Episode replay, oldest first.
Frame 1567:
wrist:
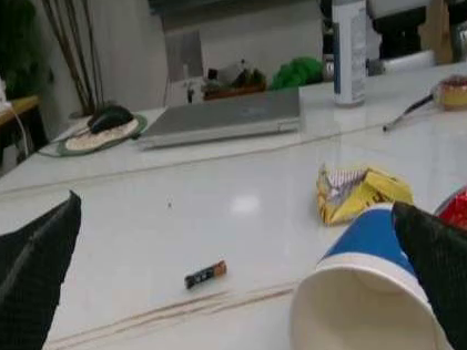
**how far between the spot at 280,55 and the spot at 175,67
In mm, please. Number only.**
801

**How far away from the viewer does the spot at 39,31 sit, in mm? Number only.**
2732

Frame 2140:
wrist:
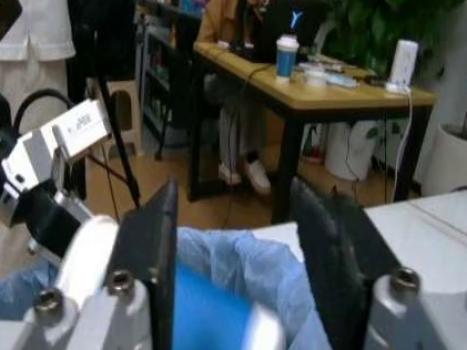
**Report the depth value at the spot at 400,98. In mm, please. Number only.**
1587

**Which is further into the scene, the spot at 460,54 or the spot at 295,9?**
spot at 460,54

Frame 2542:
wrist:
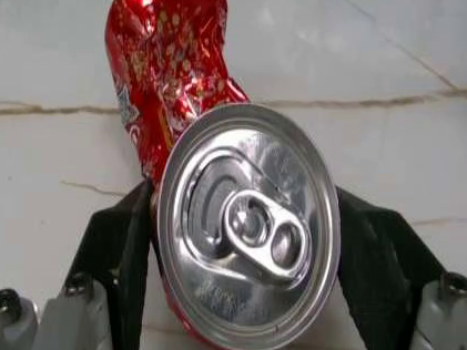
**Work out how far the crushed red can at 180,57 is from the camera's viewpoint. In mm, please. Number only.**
137

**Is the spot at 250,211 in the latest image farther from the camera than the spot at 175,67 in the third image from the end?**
Nope

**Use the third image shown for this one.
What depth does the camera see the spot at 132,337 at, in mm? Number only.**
90

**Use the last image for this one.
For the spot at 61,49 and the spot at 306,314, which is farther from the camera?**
spot at 61,49

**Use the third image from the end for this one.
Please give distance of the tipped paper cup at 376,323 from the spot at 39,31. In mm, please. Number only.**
3090

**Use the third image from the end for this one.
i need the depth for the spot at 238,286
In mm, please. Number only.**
345

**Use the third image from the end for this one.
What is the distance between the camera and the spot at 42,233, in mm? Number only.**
89

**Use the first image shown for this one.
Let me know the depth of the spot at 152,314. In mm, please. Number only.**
331

